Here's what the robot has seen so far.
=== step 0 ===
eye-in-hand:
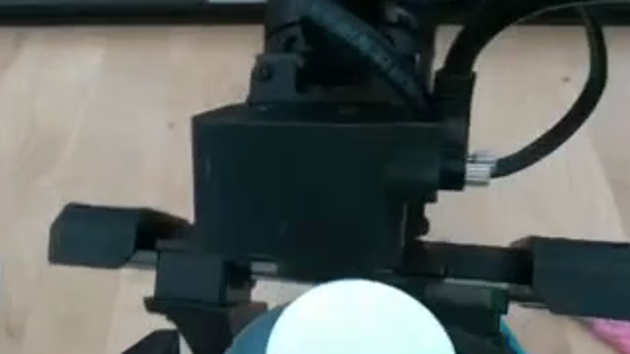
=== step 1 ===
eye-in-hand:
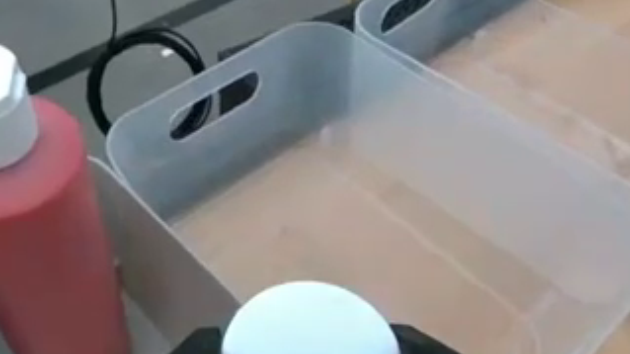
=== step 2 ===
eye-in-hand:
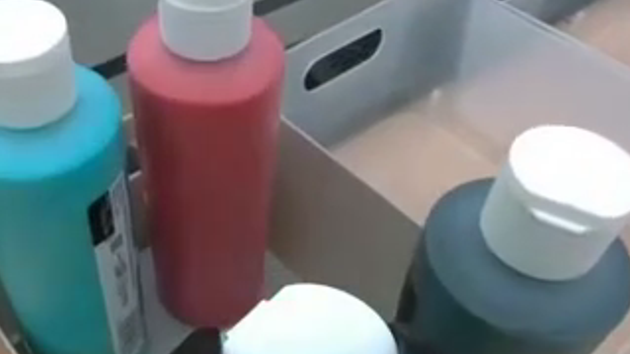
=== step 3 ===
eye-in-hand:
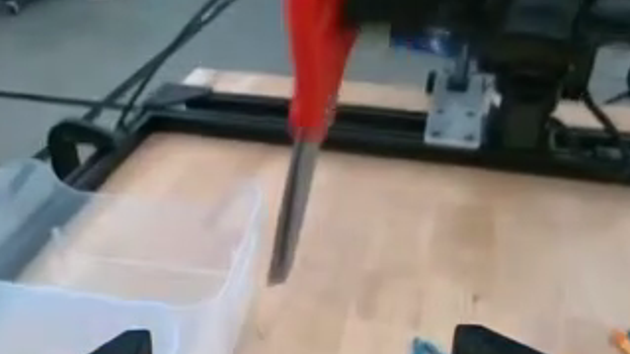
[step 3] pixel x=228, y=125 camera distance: 659 mm
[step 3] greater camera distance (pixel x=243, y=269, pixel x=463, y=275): pixel x=463, y=275
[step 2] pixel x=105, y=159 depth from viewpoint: 175 mm
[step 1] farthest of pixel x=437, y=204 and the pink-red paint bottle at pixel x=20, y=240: pixel x=437, y=204
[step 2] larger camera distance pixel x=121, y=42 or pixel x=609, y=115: pixel x=121, y=42
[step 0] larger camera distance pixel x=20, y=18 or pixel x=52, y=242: pixel x=20, y=18
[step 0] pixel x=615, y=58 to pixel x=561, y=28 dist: 44 mm
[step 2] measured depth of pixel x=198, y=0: 176 mm
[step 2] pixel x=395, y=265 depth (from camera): 253 mm
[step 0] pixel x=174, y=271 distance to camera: 193 mm
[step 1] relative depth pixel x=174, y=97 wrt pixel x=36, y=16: -1574 mm
